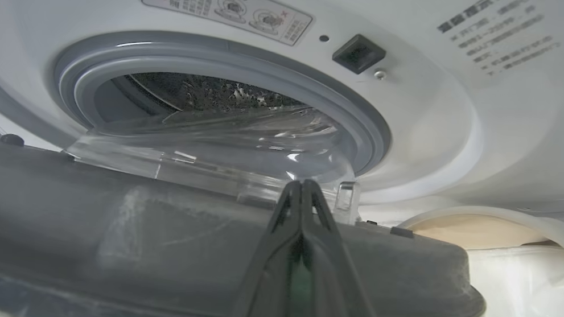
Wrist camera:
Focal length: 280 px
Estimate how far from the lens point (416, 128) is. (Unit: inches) Close to 8.8 in.
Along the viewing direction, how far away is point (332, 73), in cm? Approximately 18.0 cm.
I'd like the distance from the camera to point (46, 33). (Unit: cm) Roughly 19.7 cm from the viewpoint.
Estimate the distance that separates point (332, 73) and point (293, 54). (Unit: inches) 1.1 in or so.
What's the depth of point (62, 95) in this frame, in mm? It's roughly 289 mm from the lens.
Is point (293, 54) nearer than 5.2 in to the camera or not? No
